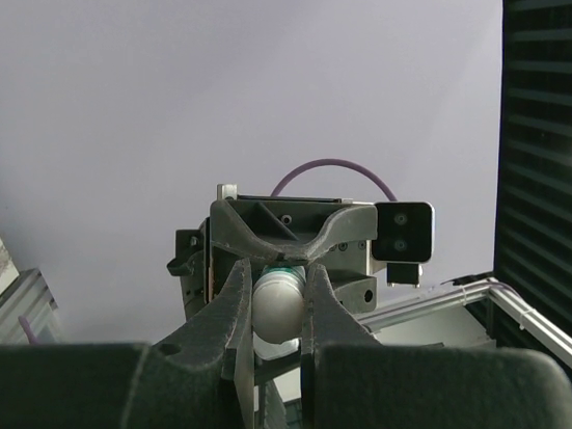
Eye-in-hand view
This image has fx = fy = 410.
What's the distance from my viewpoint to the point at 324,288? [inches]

~4.5 in

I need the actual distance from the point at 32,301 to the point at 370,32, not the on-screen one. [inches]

~30.0 in

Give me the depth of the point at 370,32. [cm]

~69.9 cm

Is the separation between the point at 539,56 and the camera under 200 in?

yes

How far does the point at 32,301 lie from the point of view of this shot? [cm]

~73.8 cm

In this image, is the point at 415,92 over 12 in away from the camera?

yes

